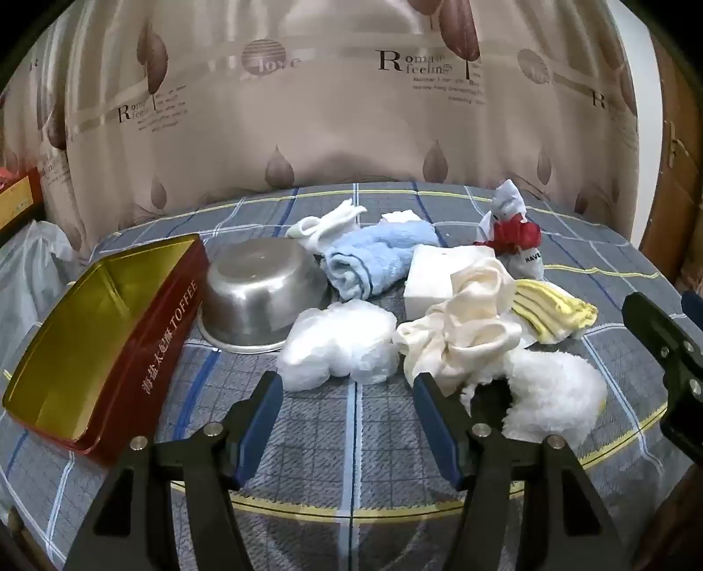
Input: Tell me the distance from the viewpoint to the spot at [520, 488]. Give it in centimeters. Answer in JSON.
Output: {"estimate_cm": 9.2}
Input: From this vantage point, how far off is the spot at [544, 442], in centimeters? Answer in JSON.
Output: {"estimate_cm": 6.0}
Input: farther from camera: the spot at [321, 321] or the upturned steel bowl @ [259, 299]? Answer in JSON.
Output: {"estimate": "upturned steel bowl @ [259, 299]"}
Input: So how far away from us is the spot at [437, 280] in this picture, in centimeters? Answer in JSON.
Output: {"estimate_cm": 18.7}
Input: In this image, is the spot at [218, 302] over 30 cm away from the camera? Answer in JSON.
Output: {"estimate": false}
